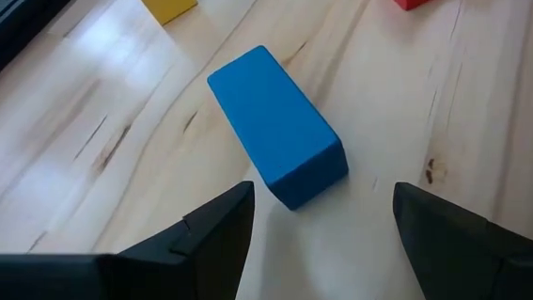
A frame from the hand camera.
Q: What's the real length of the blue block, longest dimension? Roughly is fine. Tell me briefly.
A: Approximately 7 cm.
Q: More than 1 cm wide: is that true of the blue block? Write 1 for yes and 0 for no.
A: 1
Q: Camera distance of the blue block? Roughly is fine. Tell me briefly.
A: Maybe 11 cm.
